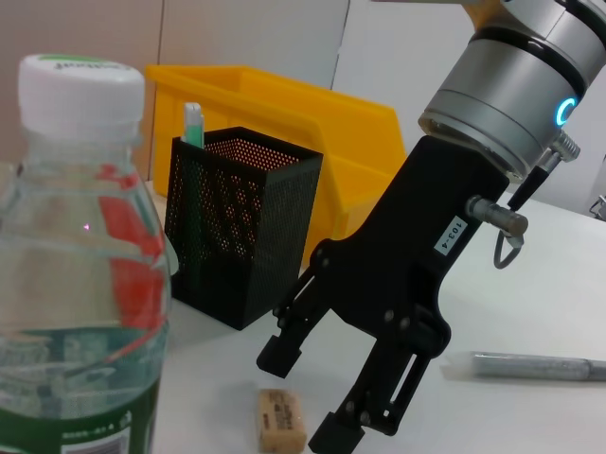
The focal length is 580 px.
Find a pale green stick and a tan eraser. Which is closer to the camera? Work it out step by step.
Pale green stick: at (191, 124), depth ≈ 35.1 cm
Tan eraser: at (282, 418), depth ≈ 28.8 cm
Compare the depths: 28.8 < 35.1
Closer to the camera: tan eraser
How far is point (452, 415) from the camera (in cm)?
33.5
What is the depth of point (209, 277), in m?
0.373
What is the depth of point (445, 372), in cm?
37.4
